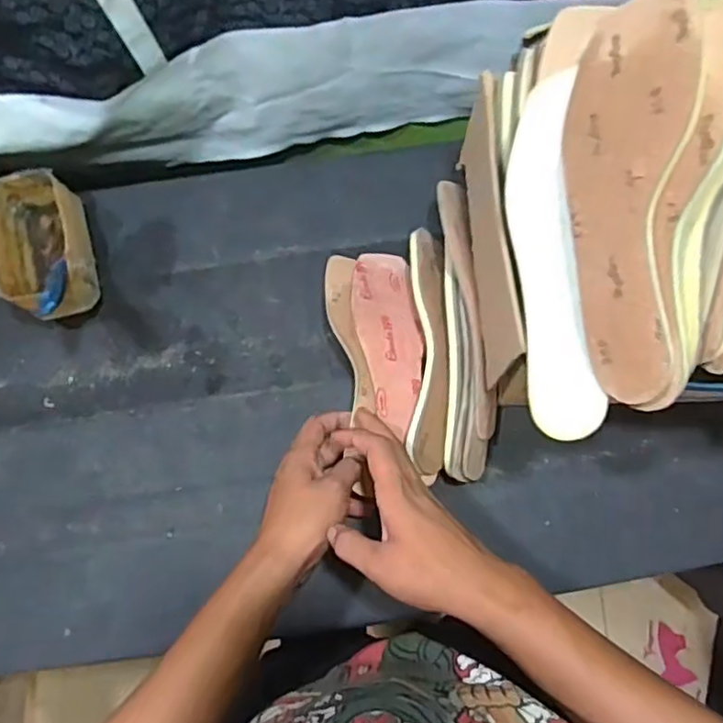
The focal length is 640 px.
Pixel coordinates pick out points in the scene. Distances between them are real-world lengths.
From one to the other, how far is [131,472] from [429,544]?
0.334 metres

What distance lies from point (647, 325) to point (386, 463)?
0.204 m

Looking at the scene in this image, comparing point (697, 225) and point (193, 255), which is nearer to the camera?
point (697, 225)

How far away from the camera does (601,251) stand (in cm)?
38.6

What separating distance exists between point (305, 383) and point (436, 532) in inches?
10.24

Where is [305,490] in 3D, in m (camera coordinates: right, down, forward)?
(-0.041, 0.100, 0.488)

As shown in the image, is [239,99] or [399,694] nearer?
[399,694]

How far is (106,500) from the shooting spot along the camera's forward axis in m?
0.611

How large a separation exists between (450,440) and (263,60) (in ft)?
1.759

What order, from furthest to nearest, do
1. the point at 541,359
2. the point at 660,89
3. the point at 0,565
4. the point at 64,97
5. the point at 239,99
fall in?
the point at 239,99, the point at 64,97, the point at 0,565, the point at 541,359, the point at 660,89

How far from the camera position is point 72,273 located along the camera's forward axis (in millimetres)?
606

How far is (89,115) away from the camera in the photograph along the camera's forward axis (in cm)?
79.8

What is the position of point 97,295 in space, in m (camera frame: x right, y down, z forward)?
(-0.257, -0.062, 0.651)

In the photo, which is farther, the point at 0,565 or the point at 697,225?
the point at 0,565

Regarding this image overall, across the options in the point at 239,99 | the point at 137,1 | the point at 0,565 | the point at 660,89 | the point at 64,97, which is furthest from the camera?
the point at 239,99

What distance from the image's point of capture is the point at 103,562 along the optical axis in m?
0.607

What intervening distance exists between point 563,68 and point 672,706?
1.346ft

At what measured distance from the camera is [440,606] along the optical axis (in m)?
0.404

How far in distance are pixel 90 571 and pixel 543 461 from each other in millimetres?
440

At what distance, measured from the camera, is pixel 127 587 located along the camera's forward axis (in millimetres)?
602

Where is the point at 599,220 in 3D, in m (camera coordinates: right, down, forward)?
(0.147, -0.085, 0.386)

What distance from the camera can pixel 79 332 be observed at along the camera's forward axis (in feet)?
2.270

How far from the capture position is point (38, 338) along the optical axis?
692 millimetres
